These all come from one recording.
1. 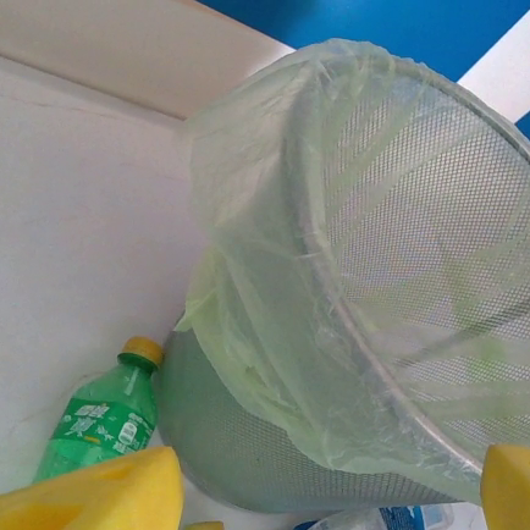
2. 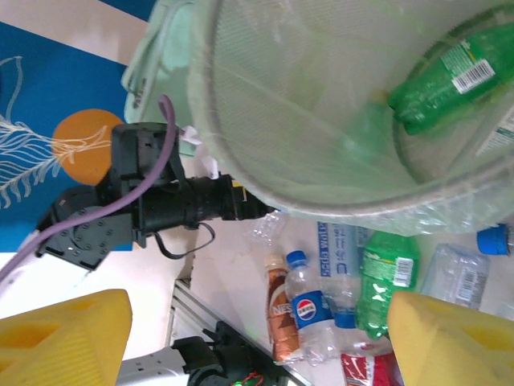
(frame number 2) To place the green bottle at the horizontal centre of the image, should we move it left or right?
left
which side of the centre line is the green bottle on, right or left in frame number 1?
left
